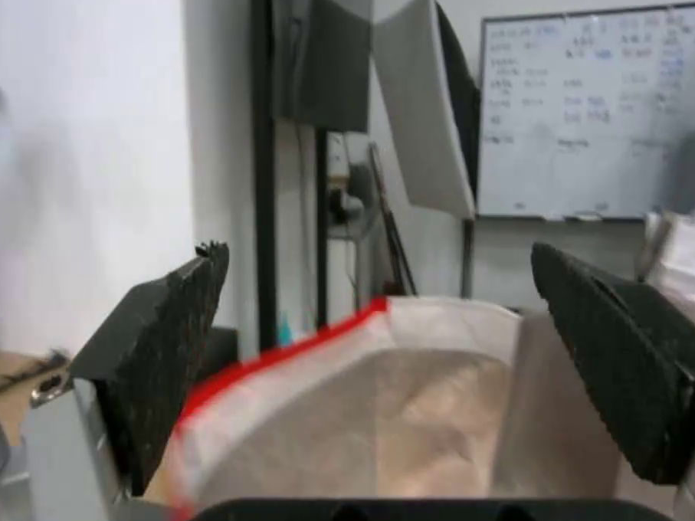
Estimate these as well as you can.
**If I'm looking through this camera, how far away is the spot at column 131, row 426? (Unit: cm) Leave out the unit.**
7.8

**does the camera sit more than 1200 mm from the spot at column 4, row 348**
no

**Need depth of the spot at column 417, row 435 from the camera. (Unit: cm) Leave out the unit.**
28.2

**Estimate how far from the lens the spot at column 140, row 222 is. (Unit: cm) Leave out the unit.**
74.8

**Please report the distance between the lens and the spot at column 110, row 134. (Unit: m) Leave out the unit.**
0.731

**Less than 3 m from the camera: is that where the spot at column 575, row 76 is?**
yes

